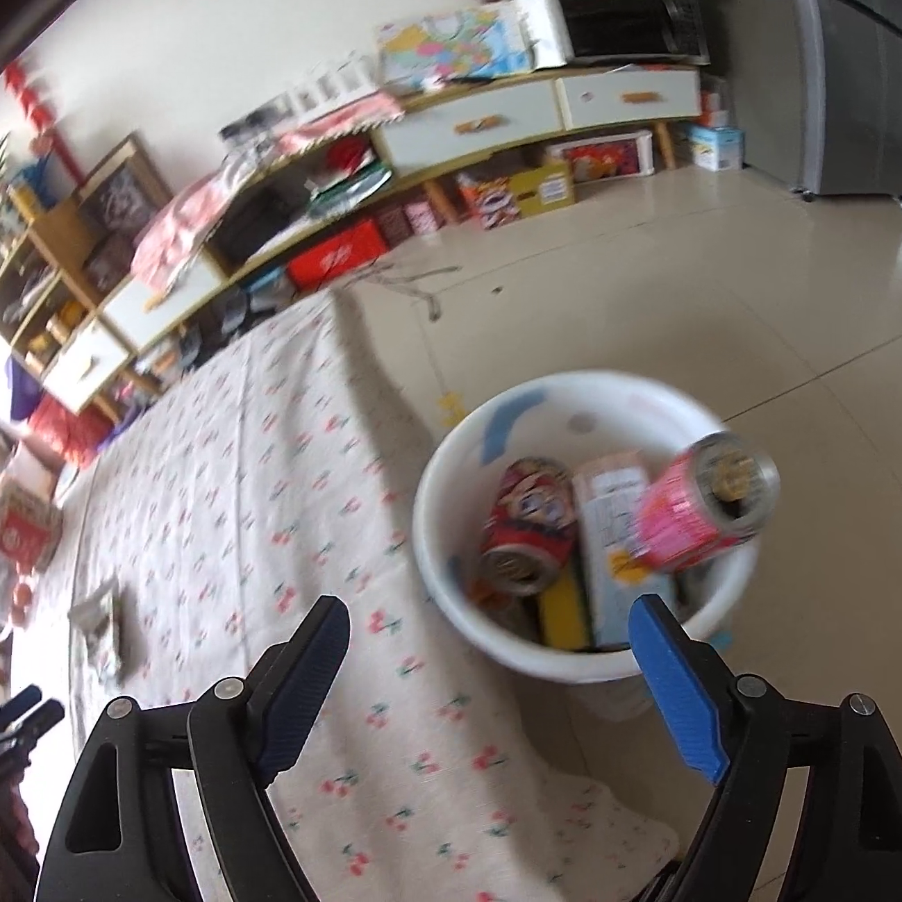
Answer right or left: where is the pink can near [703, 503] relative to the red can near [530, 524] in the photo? right
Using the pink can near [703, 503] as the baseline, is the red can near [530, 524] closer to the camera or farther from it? farther
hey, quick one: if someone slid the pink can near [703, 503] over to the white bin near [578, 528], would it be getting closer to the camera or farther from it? farther
